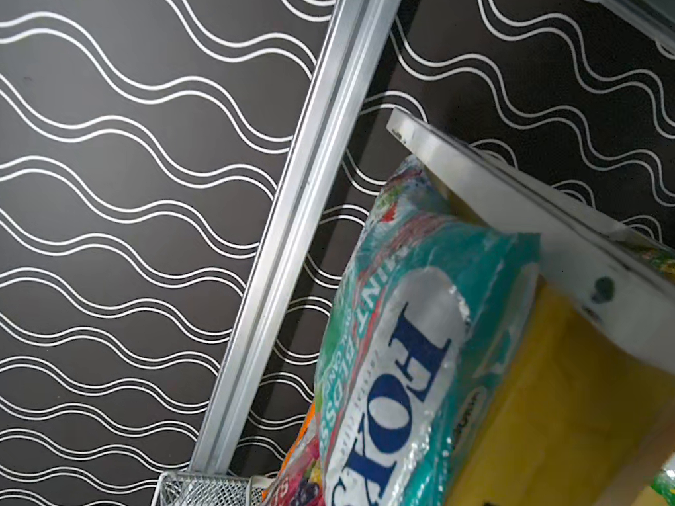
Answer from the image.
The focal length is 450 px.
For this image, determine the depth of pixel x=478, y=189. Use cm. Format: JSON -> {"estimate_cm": 13.9}
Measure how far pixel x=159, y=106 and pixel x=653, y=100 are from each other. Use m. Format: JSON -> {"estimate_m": 0.346}
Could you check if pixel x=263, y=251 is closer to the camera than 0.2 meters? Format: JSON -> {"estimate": false}
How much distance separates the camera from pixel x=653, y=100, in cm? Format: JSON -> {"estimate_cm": 31.4}
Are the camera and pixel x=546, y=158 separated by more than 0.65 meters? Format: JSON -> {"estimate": false}
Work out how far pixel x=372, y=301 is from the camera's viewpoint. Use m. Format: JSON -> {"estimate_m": 0.140}
